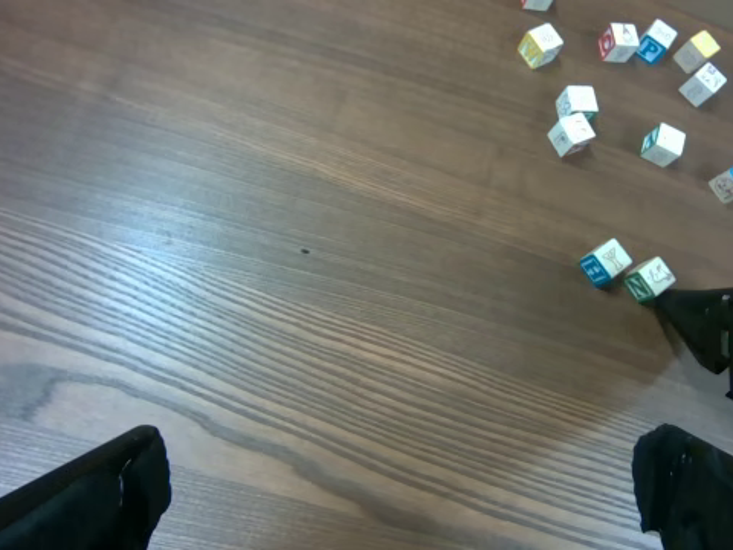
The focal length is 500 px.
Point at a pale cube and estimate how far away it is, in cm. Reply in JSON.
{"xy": [608, 260], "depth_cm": 46.3}
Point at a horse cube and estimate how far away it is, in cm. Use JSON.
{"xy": [539, 46], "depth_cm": 52.3}
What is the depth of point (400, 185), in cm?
47.9
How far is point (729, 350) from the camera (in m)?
0.39
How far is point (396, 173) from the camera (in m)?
0.48
